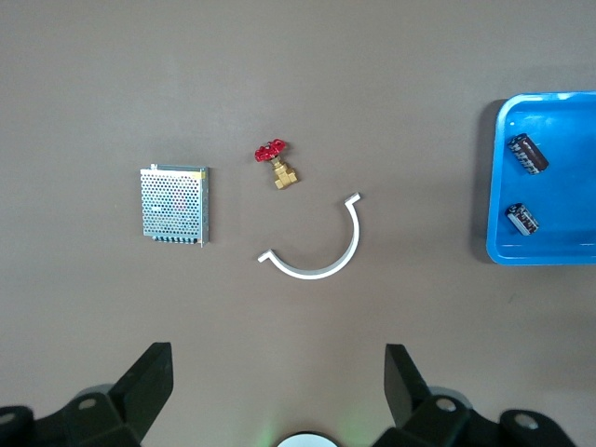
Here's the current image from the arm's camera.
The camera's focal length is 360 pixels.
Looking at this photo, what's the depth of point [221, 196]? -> Depth: 608 millimetres.
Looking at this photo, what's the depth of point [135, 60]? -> Depth: 567 millimetres.
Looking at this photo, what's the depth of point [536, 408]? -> Depth: 666 millimetres.
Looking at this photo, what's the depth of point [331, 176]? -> Depth: 591 millimetres.
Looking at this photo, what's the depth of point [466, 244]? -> Depth: 605 millimetres.
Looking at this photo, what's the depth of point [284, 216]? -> Depth: 610 millimetres.
